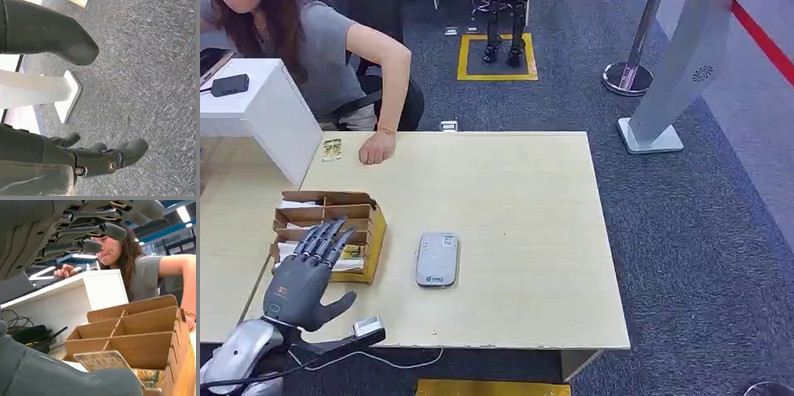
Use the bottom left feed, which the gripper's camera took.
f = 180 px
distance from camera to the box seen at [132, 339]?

about 23.0 cm

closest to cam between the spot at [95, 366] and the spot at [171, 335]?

the spot at [95, 366]

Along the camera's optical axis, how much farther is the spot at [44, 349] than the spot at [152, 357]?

about 28.4 cm

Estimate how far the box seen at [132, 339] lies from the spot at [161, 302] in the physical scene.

about 8.0 cm

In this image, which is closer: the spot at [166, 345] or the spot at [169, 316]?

the spot at [166, 345]

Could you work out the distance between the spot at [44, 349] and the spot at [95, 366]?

about 37.6 cm

